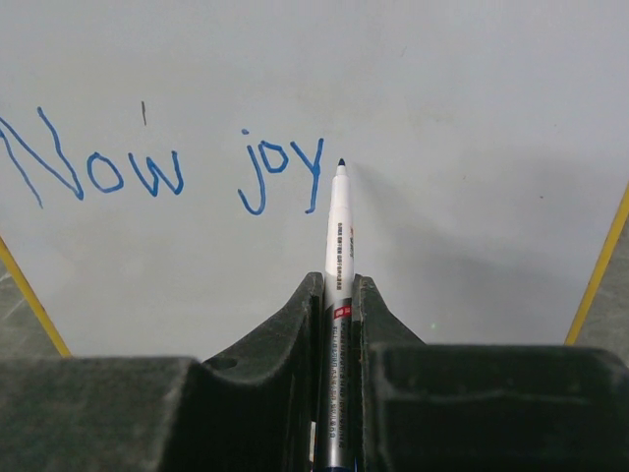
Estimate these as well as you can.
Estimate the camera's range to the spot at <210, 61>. 0.189 metres
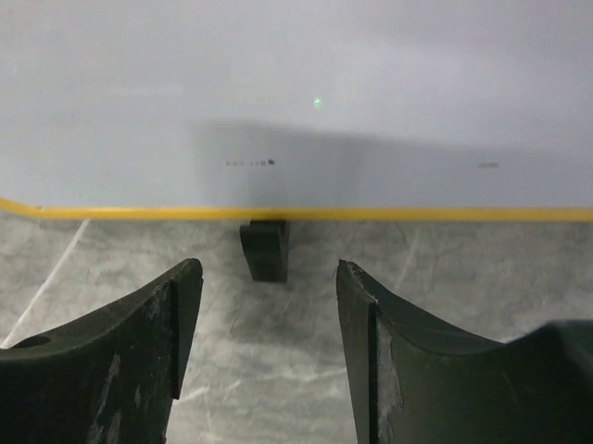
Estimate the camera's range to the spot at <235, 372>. 0.170 metres
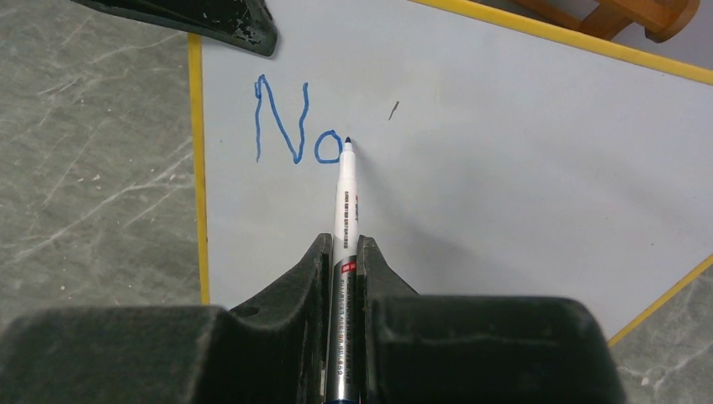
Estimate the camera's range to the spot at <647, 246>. 0.246 metres
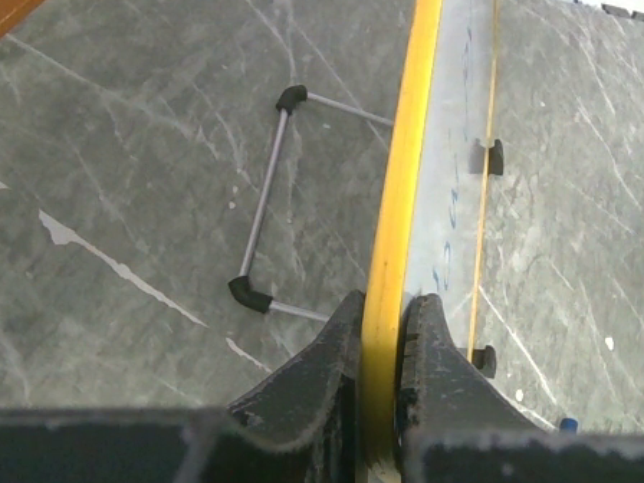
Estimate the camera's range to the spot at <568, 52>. 0.573 metres
